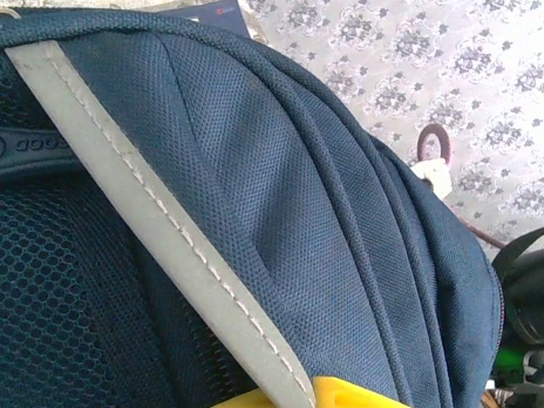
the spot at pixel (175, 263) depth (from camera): 0.08m
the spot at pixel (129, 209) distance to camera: 0.08m
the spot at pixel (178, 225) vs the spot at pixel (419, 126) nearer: the spot at pixel (178, 225)
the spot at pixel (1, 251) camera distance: 0.10m
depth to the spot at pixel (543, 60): 0.60m
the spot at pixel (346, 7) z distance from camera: 0.69m
